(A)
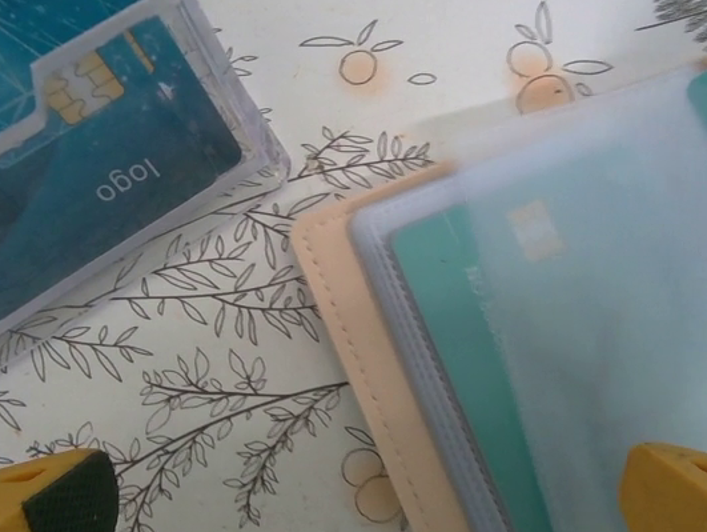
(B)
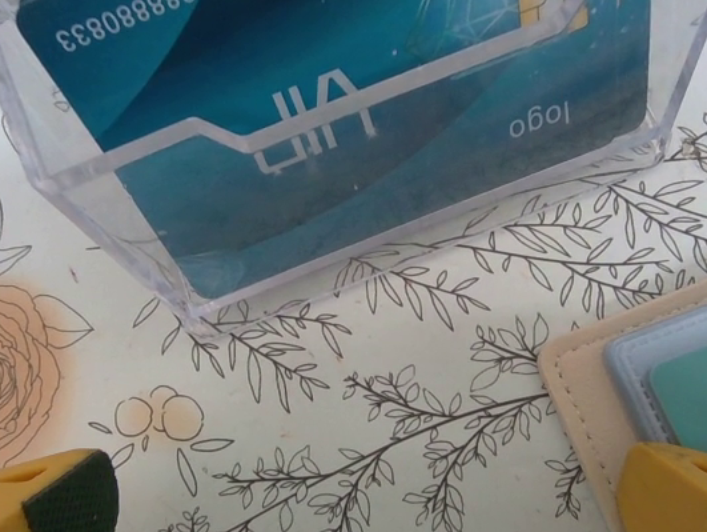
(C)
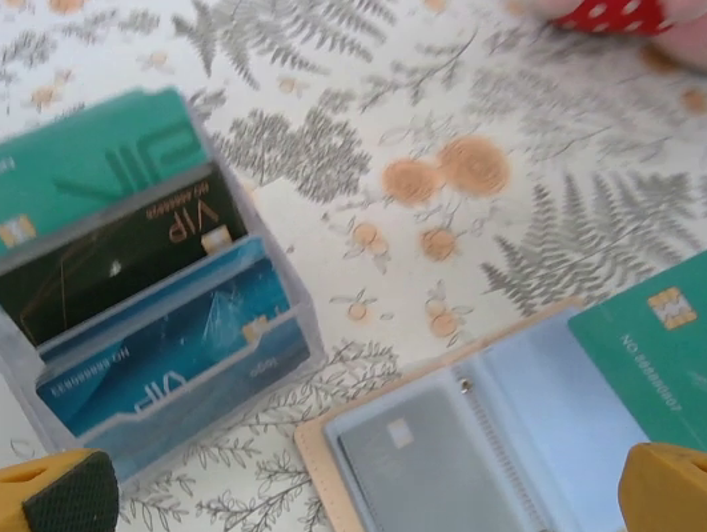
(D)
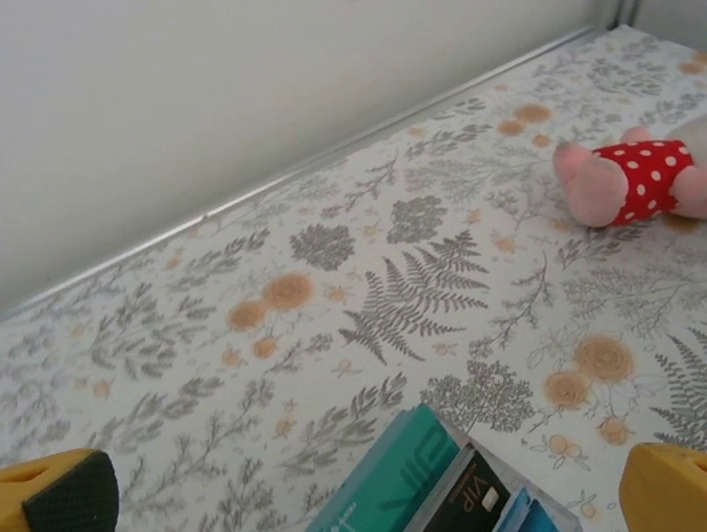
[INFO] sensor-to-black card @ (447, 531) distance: 25.8 cm.
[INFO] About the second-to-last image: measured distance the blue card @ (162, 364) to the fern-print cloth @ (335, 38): 22.8 cm.
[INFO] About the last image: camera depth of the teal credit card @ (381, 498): 26.5 cm.
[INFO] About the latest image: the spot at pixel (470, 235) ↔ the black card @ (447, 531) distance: 27.6 cm.
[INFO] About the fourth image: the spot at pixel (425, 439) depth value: 28.5 cm.
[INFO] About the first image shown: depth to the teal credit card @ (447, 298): 10.3 cm.
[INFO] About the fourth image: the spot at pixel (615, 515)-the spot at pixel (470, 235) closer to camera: The spot at pixel (615, 515).
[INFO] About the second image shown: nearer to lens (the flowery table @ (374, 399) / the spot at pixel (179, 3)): The spot at pixel (179, 3).
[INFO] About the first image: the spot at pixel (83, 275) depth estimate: 10.8 cm.
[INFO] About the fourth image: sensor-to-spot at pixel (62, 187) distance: 47.9 cm.
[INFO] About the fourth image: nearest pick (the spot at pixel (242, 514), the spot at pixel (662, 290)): The spot at pixel (242, 514).
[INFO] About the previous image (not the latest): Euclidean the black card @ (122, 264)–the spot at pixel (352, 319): 10.6 cm.
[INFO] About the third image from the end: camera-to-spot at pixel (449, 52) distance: 8.5 cm.
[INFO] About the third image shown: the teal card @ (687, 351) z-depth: 14.3 cm.
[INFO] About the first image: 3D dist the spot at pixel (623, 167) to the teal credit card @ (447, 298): 4.5 cm.
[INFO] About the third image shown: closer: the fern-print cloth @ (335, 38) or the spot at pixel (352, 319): The spot at pixel (352, 319).
